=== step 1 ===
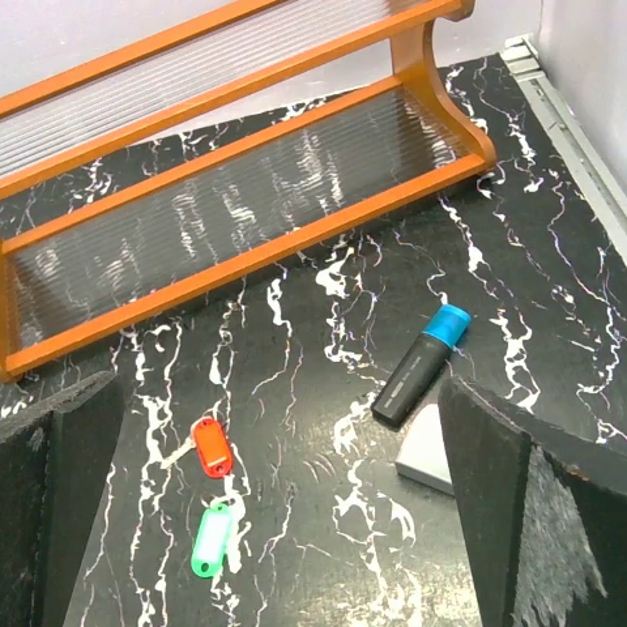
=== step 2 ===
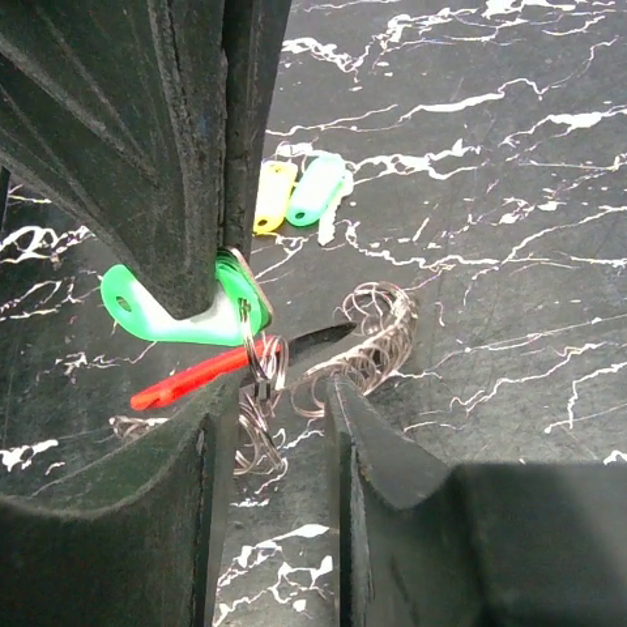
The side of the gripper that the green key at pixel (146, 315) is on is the left.
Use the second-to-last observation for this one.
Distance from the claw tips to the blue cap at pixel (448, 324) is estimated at 12 inches.
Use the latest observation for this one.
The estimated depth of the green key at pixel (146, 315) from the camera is 6 inches.
